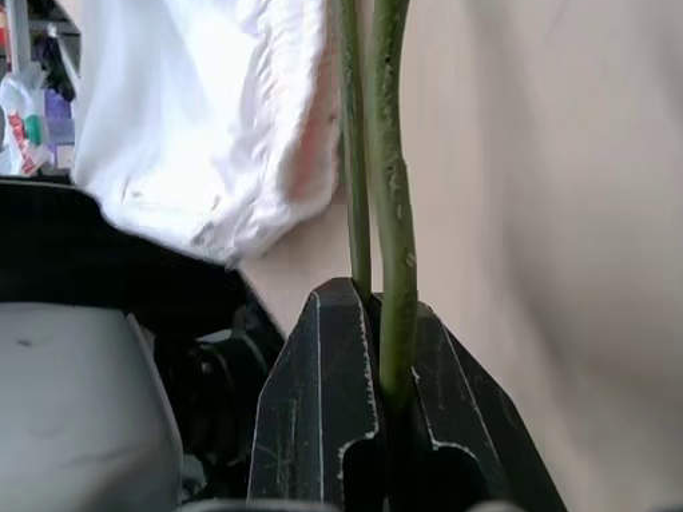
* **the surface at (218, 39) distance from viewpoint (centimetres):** 19.5
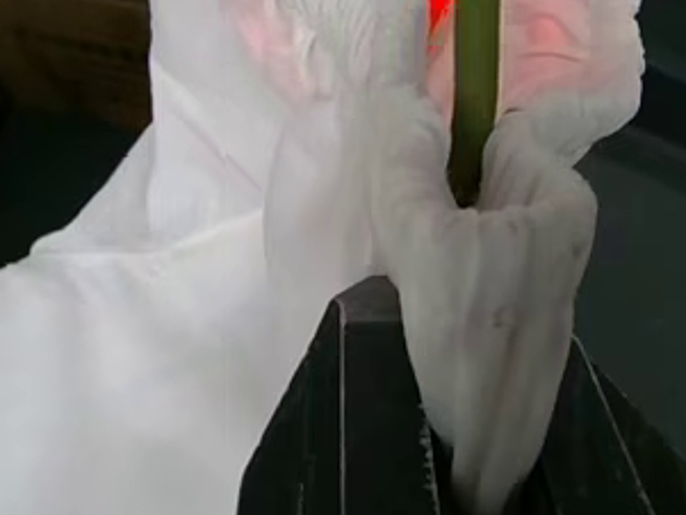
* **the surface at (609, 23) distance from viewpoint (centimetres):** 9.5
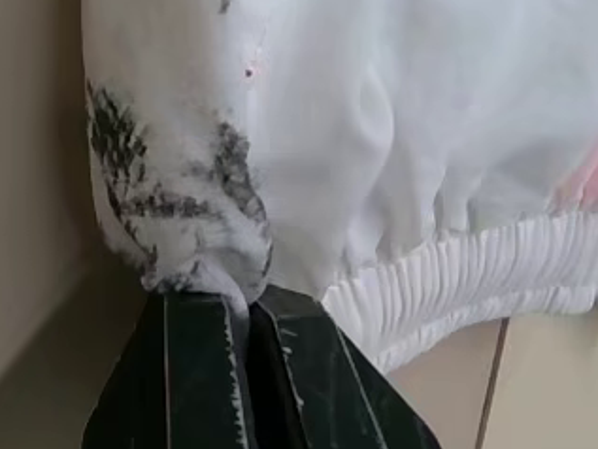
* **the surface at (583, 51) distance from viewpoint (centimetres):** 13.2
